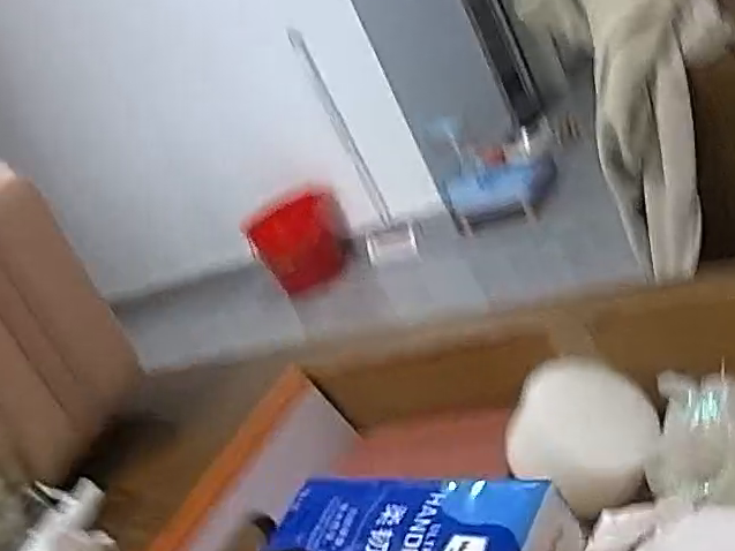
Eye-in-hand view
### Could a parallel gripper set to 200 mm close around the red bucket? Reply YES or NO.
NO

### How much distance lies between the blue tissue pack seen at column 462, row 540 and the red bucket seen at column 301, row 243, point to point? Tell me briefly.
2822 mm or so.

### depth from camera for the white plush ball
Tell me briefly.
Depth: 339 mm.

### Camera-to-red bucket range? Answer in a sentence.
The depth is 2881 mm.

